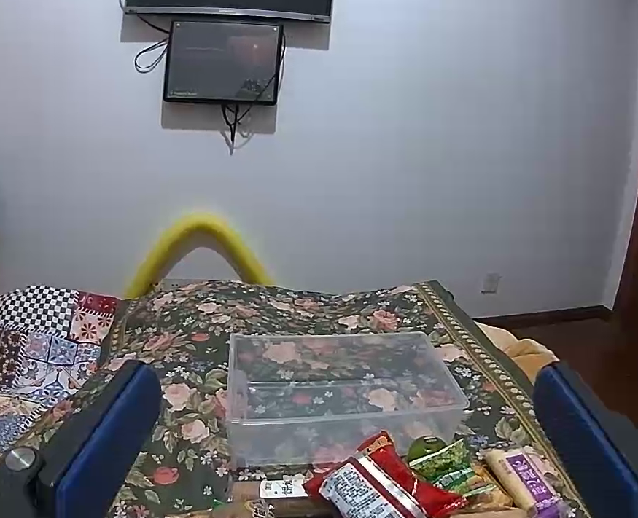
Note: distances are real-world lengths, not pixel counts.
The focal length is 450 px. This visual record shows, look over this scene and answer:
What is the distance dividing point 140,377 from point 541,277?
2.27m

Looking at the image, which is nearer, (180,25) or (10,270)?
(180,25)

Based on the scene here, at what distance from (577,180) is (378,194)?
1.06 m

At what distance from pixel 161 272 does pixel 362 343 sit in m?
1.26

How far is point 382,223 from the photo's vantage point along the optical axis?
1779mm

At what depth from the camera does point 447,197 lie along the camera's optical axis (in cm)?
180.3

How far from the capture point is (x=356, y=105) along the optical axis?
63.08 inches

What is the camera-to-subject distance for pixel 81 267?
157.8 centimetres

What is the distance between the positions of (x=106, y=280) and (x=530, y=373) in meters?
1.53

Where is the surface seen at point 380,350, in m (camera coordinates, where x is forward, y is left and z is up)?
(0.586, -0.081, -0.122)

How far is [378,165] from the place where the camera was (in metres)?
1.70

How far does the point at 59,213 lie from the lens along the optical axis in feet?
4.91

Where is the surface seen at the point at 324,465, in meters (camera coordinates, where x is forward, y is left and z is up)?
(0.447, -0.004, -0.222)

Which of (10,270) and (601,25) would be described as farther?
(601,25)

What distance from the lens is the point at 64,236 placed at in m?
1.53

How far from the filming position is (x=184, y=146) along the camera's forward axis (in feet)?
5.02

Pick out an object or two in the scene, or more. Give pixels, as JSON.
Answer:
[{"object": "clear plastic bin", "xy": [339, 390]}]

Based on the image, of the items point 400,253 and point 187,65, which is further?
point 400,253
